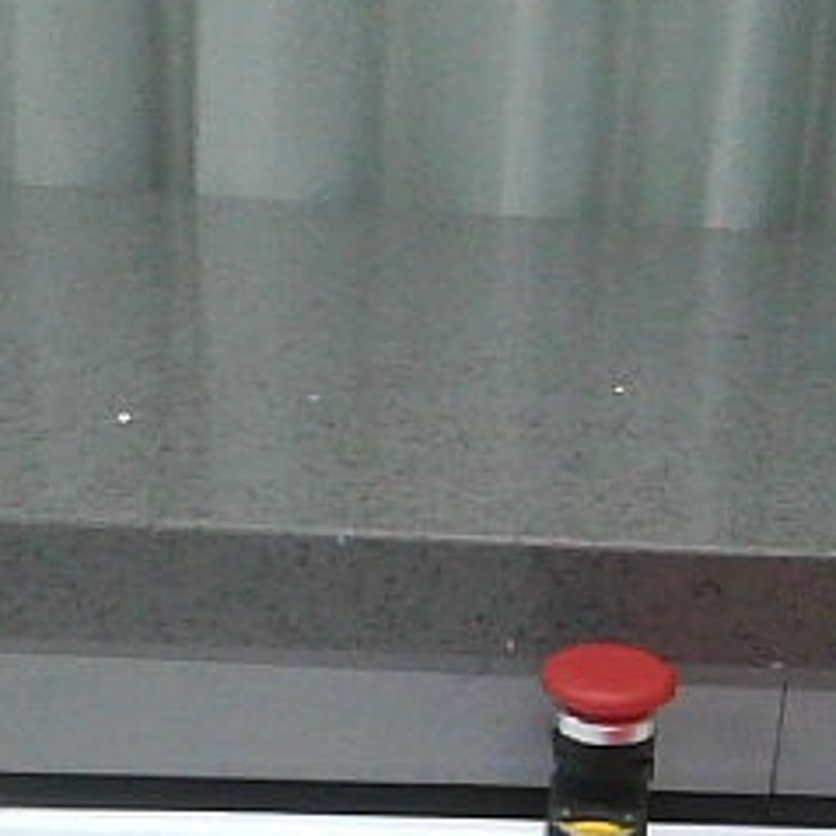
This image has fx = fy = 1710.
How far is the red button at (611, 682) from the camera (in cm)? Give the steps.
Physical span ~ 3.7 cm
Opposite edges: (543, 682), (676, 682)
Apparent span = 676 - 543 = 133 px
Depth = focal length * physical span / apparent span = 1710 * 3.7 / 133 = 47.6 cm
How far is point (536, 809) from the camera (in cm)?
56.7
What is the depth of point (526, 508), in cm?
54.5
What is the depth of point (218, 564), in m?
0.515
